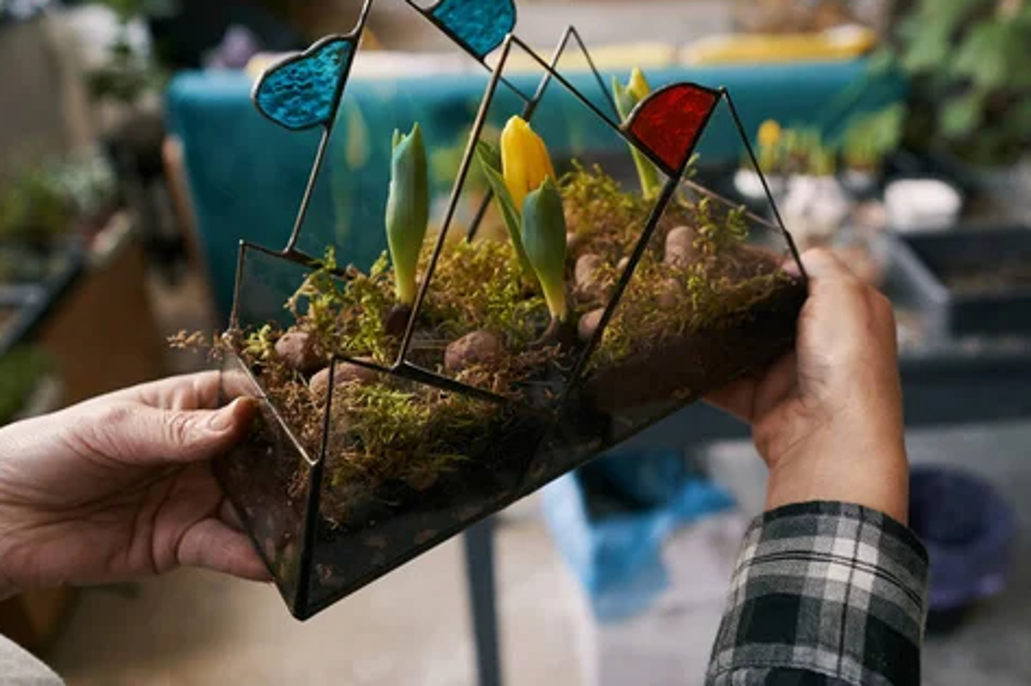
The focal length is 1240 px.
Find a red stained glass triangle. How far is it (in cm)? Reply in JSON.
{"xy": [672, 123], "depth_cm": 59.9}
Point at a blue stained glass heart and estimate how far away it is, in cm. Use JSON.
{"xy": [304, 86], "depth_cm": 58.4}
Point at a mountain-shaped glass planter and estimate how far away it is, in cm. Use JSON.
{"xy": [478, 299], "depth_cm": 63.6}
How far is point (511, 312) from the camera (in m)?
0.633
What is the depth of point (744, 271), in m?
0.701
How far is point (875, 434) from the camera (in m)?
0.672
